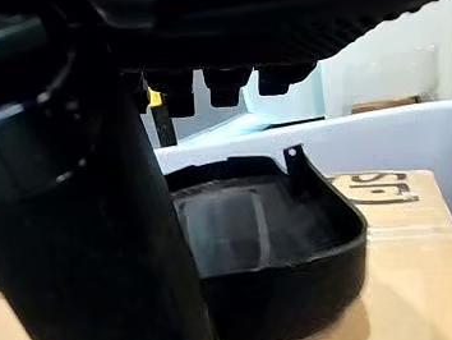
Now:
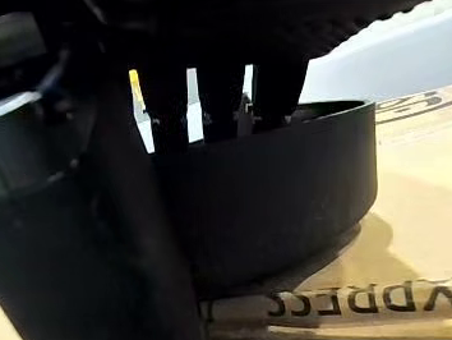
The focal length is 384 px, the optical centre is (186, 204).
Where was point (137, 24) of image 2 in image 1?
on the gripper
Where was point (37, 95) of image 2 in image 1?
on the gripper
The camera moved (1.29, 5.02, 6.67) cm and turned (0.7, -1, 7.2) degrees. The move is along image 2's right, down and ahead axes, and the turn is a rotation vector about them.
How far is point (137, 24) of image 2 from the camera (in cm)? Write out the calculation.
In image 1: it moves with the camera, so can't triangulate
Depth by eye: about 6.0 cm
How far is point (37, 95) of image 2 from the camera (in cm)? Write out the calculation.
In image 1: it moves with the camera, so can't triangulate
Depth by eye: about 5.3 cm
